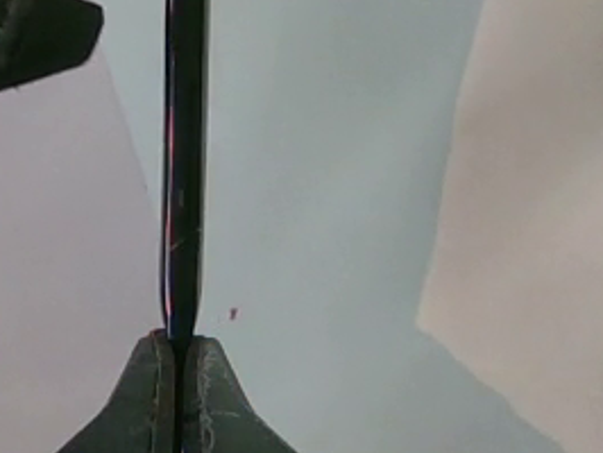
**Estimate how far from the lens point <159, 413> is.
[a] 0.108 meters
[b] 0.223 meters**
[a]

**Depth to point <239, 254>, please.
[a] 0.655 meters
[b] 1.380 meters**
[a]

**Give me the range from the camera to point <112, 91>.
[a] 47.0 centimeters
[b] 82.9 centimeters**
[b]

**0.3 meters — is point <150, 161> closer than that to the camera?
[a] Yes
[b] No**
[b]

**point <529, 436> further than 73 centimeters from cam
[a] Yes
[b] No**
[b]

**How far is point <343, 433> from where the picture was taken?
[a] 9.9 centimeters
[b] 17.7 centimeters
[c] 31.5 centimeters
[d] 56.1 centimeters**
[d]

